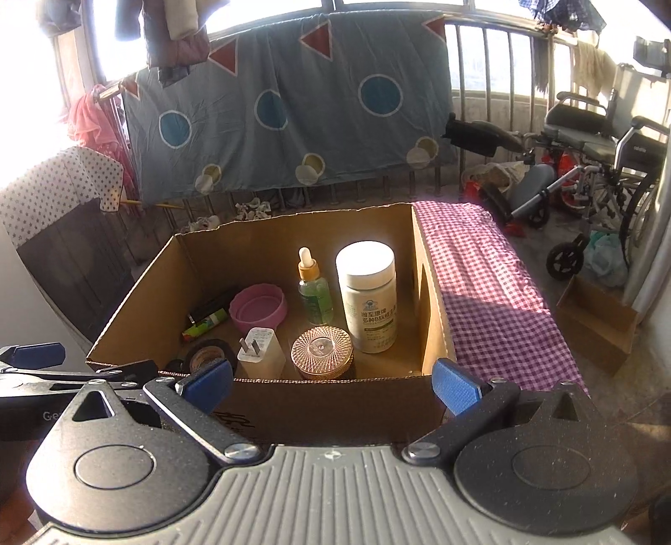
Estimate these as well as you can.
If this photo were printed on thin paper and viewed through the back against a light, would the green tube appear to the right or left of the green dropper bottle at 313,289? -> right
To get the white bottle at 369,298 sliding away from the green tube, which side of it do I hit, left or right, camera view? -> left
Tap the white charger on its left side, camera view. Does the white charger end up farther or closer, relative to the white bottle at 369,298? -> closer
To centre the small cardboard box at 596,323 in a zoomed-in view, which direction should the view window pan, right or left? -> right
